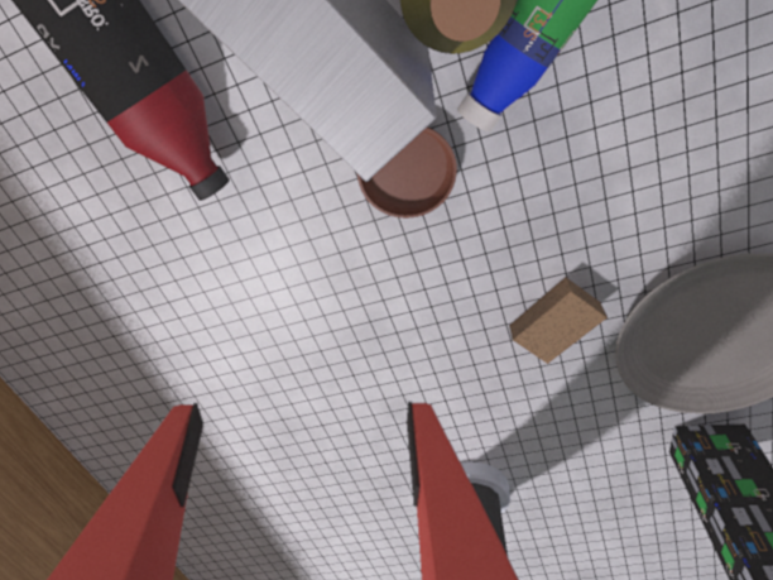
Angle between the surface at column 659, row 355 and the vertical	90°
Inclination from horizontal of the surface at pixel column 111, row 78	8°
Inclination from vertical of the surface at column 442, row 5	90°
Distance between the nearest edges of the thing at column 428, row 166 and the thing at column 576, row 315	136 millimeters
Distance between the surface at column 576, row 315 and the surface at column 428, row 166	186 millimeters
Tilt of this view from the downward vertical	34°
